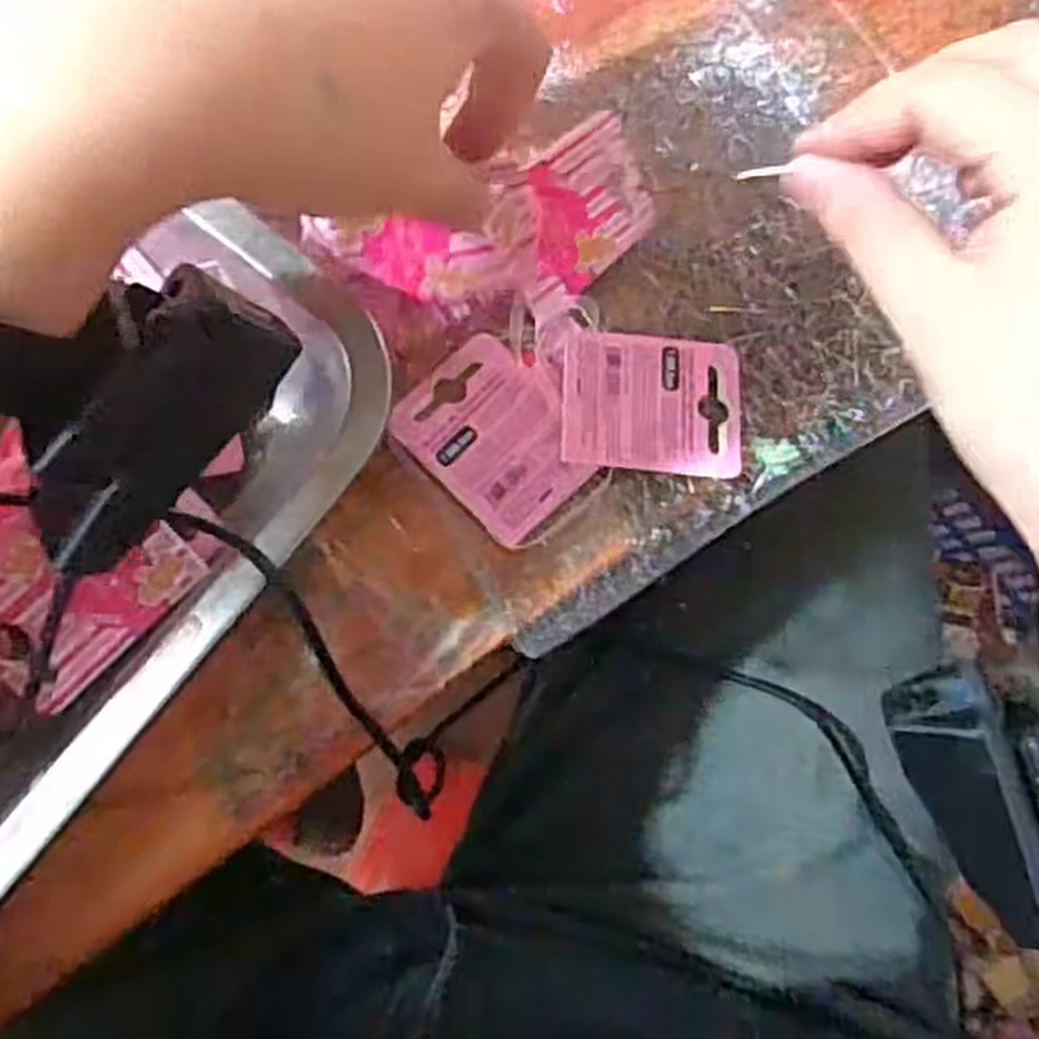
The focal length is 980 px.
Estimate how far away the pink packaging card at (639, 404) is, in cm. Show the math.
Endpoints: (560, 404), (741, 404)
True size ≈ 5.9 cm
Size in the image = 741 - 560 = 181 px
Depth = focal length * true size / size in the image = 980 * 5.9 / 181 = 31.9 cm
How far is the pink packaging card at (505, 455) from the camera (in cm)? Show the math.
Endpoints: (433, 370), (568, 503)
True size ≈ 6.1 cm
Size in the image = sqrt((568 - 433)^2 + (503 - 370)^2) = 190 px
Depth = focal length * true size / size in the image = 980 * 6.1 / 190 = 31.5 cm
